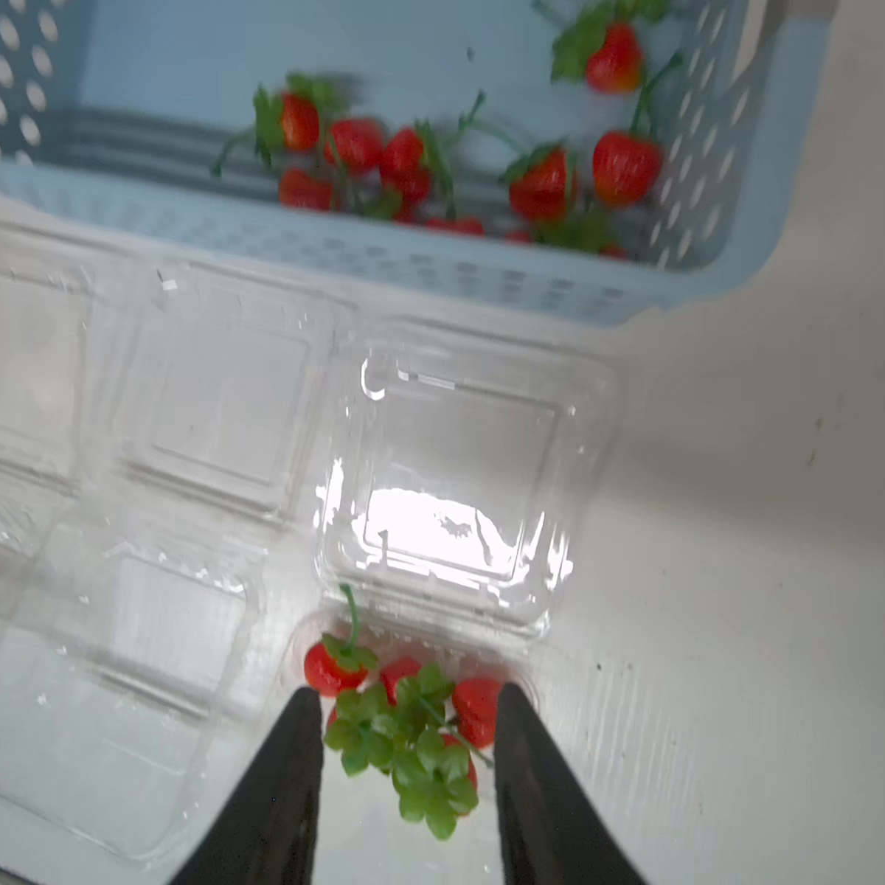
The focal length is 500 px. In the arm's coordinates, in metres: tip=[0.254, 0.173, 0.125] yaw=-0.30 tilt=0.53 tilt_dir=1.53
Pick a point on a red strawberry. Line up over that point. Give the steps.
Red strawberry: pixel (478, 692)
Going straight down, the gripper lands at: (435, 578)
Offset right in the picture ≈ 0.018 m
Offset up in the picture ≈ -0.042 m
Picture right, in the arm's axes = (cos(yaw), sin(yaw)) = (cos(-0.30), sin(-0.30)) = (0.955, -0.296)
Picture up, in the arm's axes = (-sin(yaw), cos(yaw)) = (0.296, 0.955)
Move = offset right × picture right + offset up × picture up = 0.018 × (0.955, -0.296) + (-0.042) × (0.296, 0.955) = (0.005, -0.045) m
New position = tip + move = (0.254, 0.173) + (0.005, -0.045) = (0.259, 0.128) m
Length of the move = √(0.005² + (-0.045)²) = 0.045 m
Already lined up (within 0.02 m)? 0.045 ≥ 0.02, so no
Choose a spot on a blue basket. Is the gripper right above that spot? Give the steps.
Blue basket: pixel (74, 102)
Going straight down, the gripper lands at: (435, 578)
Offset right in the picture ≈ -0.178 m
Offset up in the picture ≈ 0.210 m
Picture right, in the arm's axes = (cos(yaw), sin(yaw)) = (cos(-0.30), sin(-0.30)) = (0.955, -0.296)
Picture up, in the arm's axes = (-sin(yaw), cos(yaw)) = (0.296, 0.955)
Move = offset right × picture right + offset up × picture up = -0.178 × (0.955, -0.296) + 0.210 × (0.296, 0.955) = (-0.108, 0.253) m
New position = tip + move = (0.254, 0.173) + (-0.108, 0.253) = (0.146, 0.426) m
Length of the move = √((-0.108)² + 0.253²) = 0.275 m
Lined up (within 0.02 m)? 0.275 ≥ 0.02, so no
